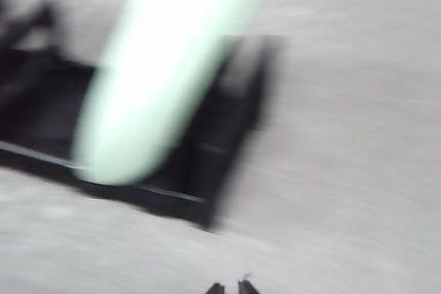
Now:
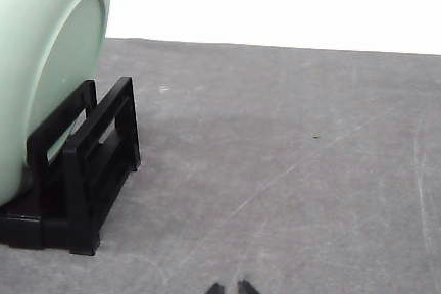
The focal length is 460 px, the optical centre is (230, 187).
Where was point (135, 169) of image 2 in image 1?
[260, 130]
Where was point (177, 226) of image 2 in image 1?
[298, 210]
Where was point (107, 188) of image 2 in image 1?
[233, 160]
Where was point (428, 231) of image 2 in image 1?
out of view
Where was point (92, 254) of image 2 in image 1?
[213, 232]
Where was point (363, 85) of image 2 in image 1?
out of view
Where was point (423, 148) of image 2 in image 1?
out of view
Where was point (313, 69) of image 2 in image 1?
out of view
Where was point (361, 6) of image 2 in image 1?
out of view
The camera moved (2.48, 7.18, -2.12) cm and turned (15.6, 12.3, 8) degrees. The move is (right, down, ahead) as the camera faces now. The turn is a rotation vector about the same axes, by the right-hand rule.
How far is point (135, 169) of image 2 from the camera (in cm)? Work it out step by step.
In image 1: (260, 130)
Lens distortion: small
Corrected for the turn = (260, 130) rotated by (-15.6, -12.3, -8) degrees = (161, 260)
Parallax in y = 260 - 169 = 91 px
Pixels from centre = 260 - 187 = 73 px
Depth = (focal length * move down - pixels from centre * move ahead) / parallax = (460 * 7.18 - 73 * (-2.12)) / 91 = (3302.8 - (-154.76)) / 91 = 3457.56 / 91 = 38.0 cm
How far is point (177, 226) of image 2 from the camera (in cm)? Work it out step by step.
In image 1: (298, 210)
Lens distortion: small
Corrected for the turn = (298, 210) rotated by (-15.6, -12.3, -8) degrees = (211, 336)
Parallax in y = 336 - 226 = 110 px
Pixels from centre = 336 - 187 = 149 px
Depth = (focal length * move down - pixels from centre * move ahead) / parallax = (460 * 7.18 - 149 * (-2.12)) / 110 = (3302.8 - (-315.88)) / 110 = 3618.68 / 110 = 32.9 cm
